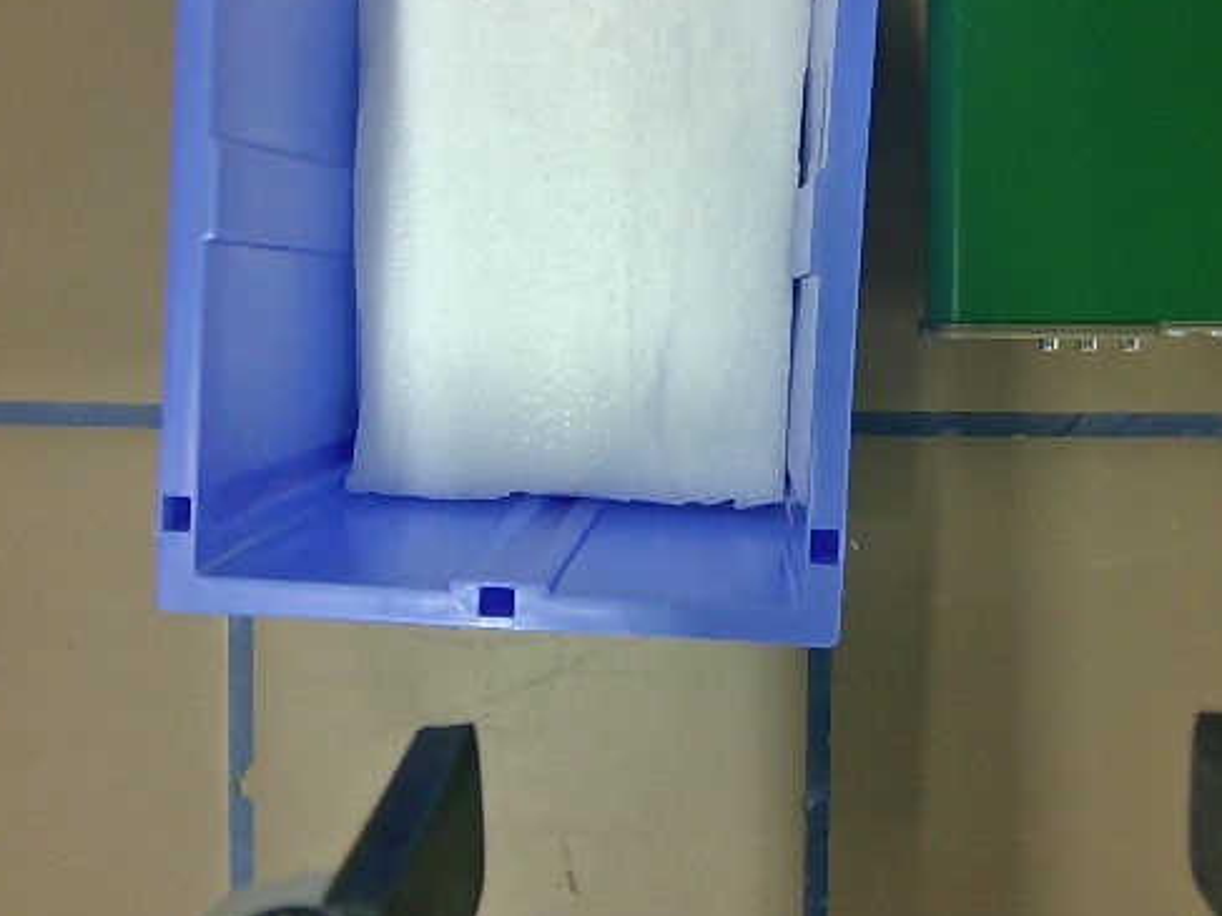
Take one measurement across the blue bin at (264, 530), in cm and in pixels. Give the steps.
True span ~ 19.8 cm
Edges: (176, 164), (861, 186)
Span in pixels = sqrt((861 - 176)**2 + (186 - 164)**2) = 685 px
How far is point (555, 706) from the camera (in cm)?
48.3
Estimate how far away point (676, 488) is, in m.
0.446
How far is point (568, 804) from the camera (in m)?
0.484
